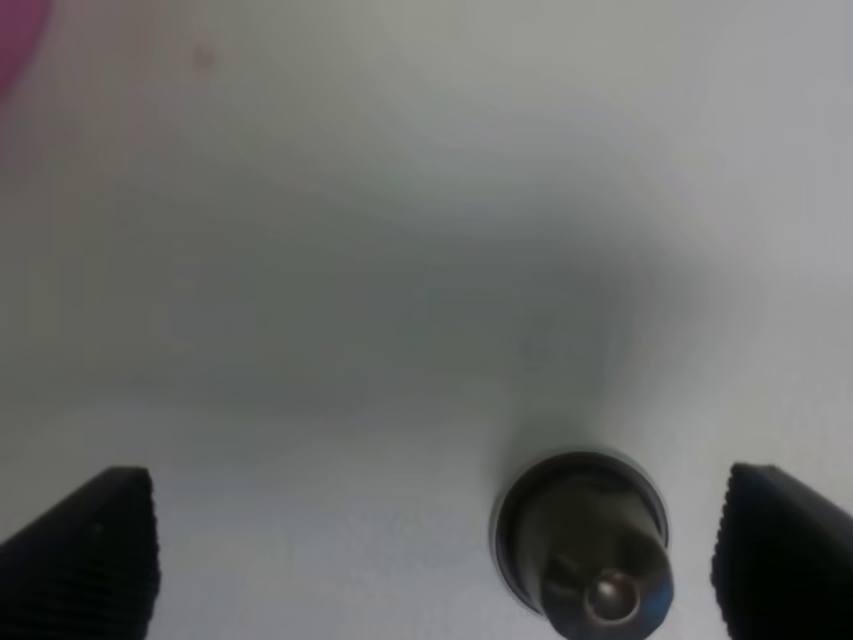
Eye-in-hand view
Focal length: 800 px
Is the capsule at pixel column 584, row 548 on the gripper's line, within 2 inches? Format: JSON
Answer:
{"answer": true}
